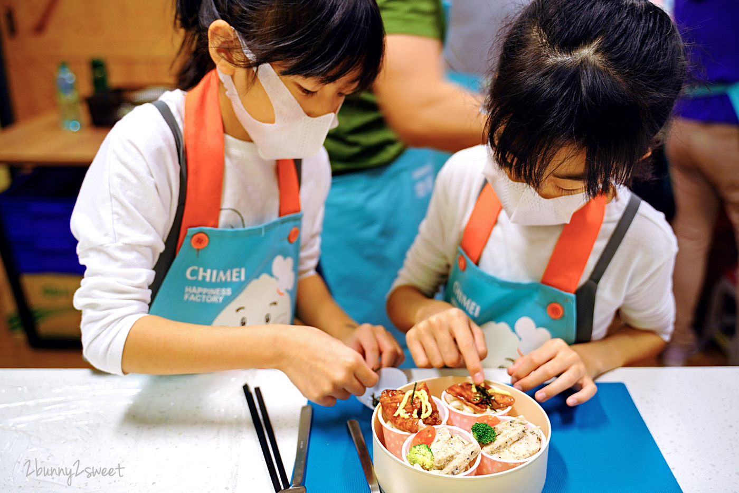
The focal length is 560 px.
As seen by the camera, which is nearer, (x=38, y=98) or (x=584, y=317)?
(x=584, y=317)

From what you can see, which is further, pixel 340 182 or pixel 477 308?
pixel 340 182

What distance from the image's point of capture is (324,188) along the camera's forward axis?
1223 millimetres

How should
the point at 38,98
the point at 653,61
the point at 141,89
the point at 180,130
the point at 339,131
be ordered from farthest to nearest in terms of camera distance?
1. the point at 38,98
2. the point at 141,89
3. the point at 339,131
4. the point at 180,130
5. the point at 653,61

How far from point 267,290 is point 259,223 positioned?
138mm

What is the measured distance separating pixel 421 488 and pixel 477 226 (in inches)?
22.3

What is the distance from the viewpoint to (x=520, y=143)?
82cm

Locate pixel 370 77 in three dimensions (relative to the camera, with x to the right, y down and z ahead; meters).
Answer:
(0.00, -0.28, 0.93)

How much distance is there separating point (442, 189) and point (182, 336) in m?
0.61

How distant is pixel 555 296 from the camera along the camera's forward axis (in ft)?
3.34

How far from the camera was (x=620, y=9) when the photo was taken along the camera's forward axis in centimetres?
80

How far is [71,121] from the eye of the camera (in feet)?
7.79

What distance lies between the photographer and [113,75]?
2857 mm

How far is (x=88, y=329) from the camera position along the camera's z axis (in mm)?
868

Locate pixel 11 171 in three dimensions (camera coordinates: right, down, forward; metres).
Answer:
(-1.97, -0.41, 3.07)

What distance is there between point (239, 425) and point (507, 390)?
41cm

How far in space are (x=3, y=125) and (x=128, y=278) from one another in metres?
2.67

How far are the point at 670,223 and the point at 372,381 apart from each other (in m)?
1.97

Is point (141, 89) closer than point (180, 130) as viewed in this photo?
No

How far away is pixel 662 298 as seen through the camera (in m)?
1.07

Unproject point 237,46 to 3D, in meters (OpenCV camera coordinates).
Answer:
(-0.21, -0.31, 0.88)

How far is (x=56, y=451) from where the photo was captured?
0.81 metres

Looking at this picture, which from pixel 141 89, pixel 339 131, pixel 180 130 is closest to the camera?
pixel 180 130
